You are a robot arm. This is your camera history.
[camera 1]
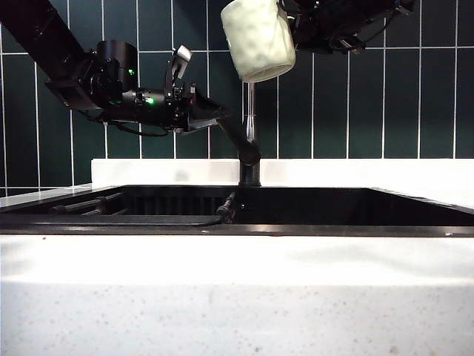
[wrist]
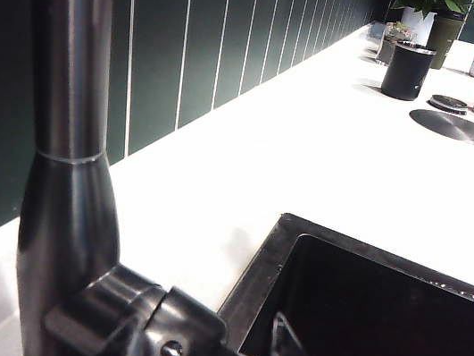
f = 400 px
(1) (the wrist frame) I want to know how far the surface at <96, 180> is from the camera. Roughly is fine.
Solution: Approximately 154 mm.
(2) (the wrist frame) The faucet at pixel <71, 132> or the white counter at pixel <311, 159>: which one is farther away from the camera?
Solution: The white counter.
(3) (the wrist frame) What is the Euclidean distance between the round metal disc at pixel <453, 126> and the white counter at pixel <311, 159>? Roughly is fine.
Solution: Approximately 397 mm.
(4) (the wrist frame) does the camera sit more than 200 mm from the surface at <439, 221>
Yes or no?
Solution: Yes.
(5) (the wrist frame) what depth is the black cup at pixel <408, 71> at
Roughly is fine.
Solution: Approximately 836 mm.
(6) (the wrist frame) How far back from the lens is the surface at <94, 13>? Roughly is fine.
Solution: Approximately 125 mm.
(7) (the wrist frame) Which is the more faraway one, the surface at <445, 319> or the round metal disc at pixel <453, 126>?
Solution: The round metal disc at pixel <453, 126>.
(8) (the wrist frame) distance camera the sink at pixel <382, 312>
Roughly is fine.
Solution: Approximately 370 mm.
